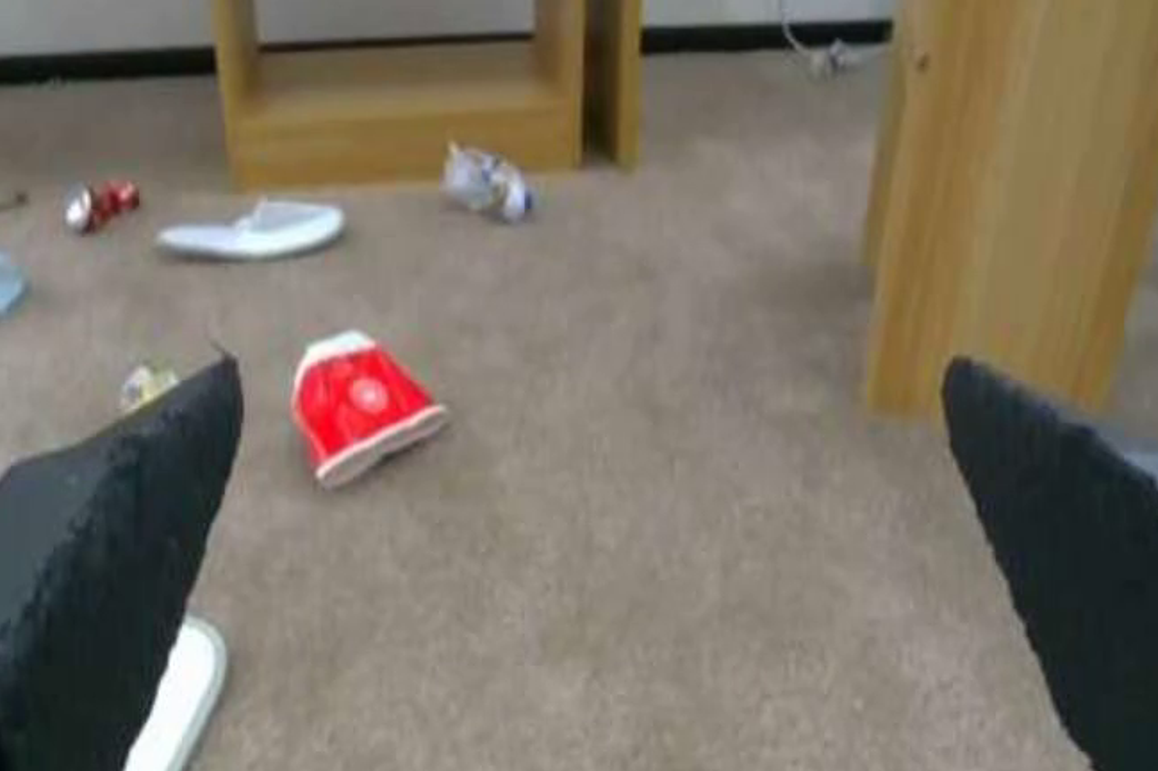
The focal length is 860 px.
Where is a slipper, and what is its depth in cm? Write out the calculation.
Position in the image: (277, 227)
Edges: (157, 239), (343, 221)
Size in the image = √((343 - 157)² + (239 - 221)²) = 187 px
Actual size ≈ 26.0 cm
Depth = focal length × actual size / size in the image = 860 × 26.0 / 187 = 119.6 cm
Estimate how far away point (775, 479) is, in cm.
86.8
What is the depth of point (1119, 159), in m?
0.796
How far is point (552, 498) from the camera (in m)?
0.840
